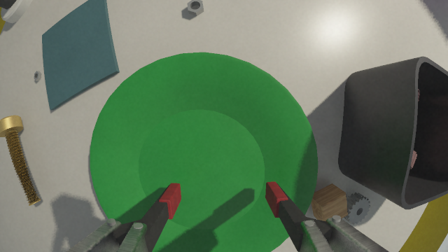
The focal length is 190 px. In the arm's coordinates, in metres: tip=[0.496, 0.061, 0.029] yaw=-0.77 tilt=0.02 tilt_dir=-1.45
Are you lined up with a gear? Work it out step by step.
Gear: at (354, 205)
Where the gripper would land: (222, 183)
Gap right in the picture ≈ 0.128 m
Gap up in the picture ≈ -0.032 m
Picture right, in the arm's axes = (cos(yaw), sin(yaw)) = (cos(-0.77), sin(-0.77)) = (0.718, -0.696)
Picture up, in the arm's axes = (-sin(yaw), cos(yaw)) = (0.696, 0.718)
Move = gap right × picture right + gap up × picture up = 0.128 × (0.718, -0.696) + (-0.032) × (0.696, 0.718) = (0.070, -0.112) m
New position = tip + move = (0.496, 0.061) + (0.070, -0.112) = (0.566, -0.051) m
Length of the move = √(0.070² + (-0.112)²) = 0.132 m
Lined up (within 0.02 m)? 0.132 ≥ 0.02, so no
